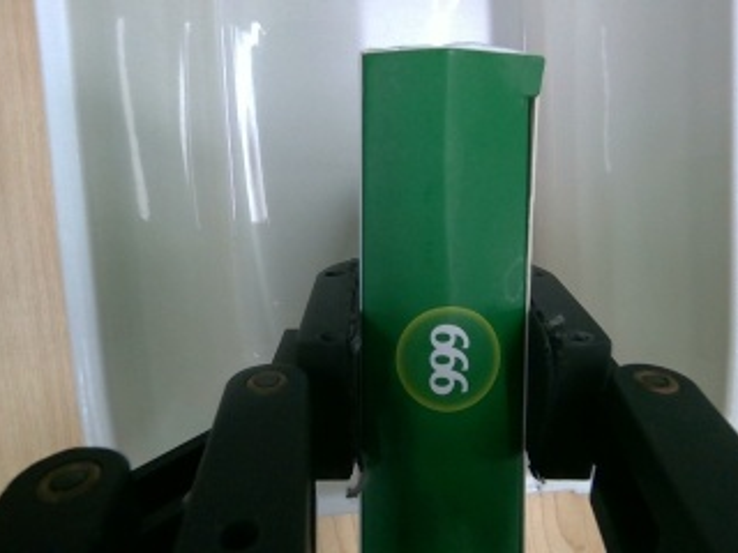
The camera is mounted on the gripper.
Report the point-to-point distance between the point at (492, 180) and the green carton near (446, 289). [millimeters] No need to be exact.

19

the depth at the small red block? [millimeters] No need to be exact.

not in view

